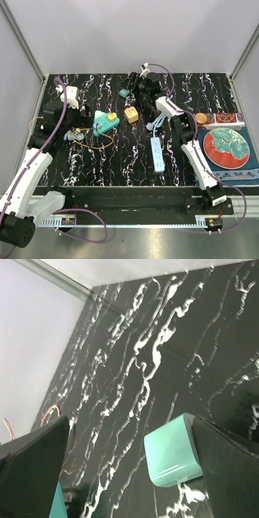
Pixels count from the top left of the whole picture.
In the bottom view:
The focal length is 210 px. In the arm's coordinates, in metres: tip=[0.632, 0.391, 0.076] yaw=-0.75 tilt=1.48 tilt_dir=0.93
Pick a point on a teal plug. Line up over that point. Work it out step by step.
Teal plug: pixel (172, 450)
Spot straight below the gripper: (159, 430)
Gap right in the picture ≈ 0.010 m
Gap up in the picture ≈ -0.018 m
Picture right, in the arm's axes = (cos(yaw), sin(yaw)) = (cos(-0.75), sin(-0.75)) = (0.732, -0.682)
Picture up, in the arm's axes = (-sin(yaw), cos(yaw)) = (0.682, 0.732)
Move = gap right * picture right + gap up * picture up = 0.010 * (0.732, -0.682) + (-0.018) * (0.682, 0.732) = (-0.005, -0.020) m
Goal = tip + move = (0.632, 0.391) + (-0.005, -0.020) = (0.627, 0.371) m
Distance to move = sqrt((-0.005)^2 + (-0.020)^2) = 0.021 m
Lined up already (within 0.02 m)? 0.021 >= 0.02, so no
